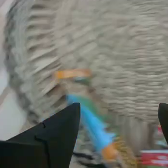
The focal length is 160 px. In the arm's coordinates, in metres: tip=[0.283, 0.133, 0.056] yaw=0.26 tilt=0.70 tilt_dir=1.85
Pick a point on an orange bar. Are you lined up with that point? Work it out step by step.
Orange bar: pixel (72, 73)
Spot straight below the gripper: (114, 119)
Gap right in the image ~ -0.050 m
Gap up in the image ~ 0.055 m
Image right, in the arm's axes = (cos(yaw), sin(yaw)) = (cos(0.26), sin(0.26)) = (0.966, 0.257)
Image up, in the arm's axes = (-sin(yaw), cos(yaw)) = (-0.257, 0.966)
Move = gap right * image right + gap up * image up = -0.050 * (0.966, 0.257) + 0.055 * (-0.257, 0.966) = (-0.062, 0.040) m
Goal = tip + move = (0.283, 0.133) + (-0.062, 0.040) = (0.221, 0.173) m
Distance to move = sqrt((-0.062)**2 + 0.040**2) = 0.074 m
Lined up (within 0.02 m)? 0.074 >= 0.02, so no
